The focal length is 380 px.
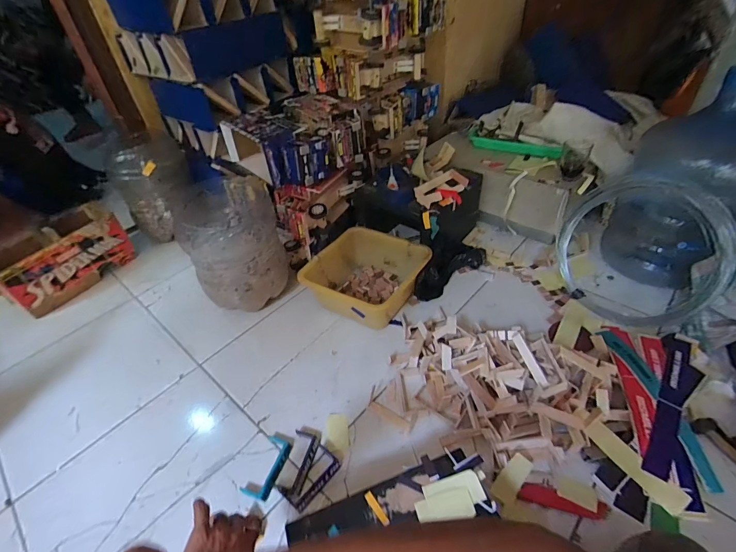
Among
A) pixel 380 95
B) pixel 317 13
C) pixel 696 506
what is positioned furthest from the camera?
pixel 380 95

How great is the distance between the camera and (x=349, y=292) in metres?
1.038

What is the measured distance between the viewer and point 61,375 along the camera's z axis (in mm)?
932

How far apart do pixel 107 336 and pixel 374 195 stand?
0.826m

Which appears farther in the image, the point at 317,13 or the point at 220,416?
the point at 317,13

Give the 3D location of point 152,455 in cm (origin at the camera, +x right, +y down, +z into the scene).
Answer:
(-43.5, 36.2, 75.6)

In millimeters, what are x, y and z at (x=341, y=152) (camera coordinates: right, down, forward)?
(-72, -339, 1034)

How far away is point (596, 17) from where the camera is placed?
1.170 meters

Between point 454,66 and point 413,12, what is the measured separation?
343mm

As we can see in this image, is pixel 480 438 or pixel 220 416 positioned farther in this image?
pixel 220 416

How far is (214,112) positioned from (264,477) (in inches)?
38.78

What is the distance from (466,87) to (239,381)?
123.7cm

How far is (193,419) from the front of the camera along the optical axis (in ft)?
2.633

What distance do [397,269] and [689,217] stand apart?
0.654 meters

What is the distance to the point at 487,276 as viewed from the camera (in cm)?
104.8

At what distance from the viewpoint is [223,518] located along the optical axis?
0.497 m

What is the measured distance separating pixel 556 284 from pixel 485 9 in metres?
0.943

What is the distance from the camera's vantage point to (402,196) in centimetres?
101.4

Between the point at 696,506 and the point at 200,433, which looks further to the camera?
the point at 200,433

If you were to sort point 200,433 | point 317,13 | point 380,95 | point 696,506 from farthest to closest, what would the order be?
point 380,95 → point 317,13 → point 200,433 → point 696,506

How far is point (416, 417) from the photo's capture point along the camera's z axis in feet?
2.463

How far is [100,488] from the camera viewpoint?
0.717 m

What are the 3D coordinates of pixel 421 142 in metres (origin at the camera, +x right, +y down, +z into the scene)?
(0.181, -0.453, 1.268)
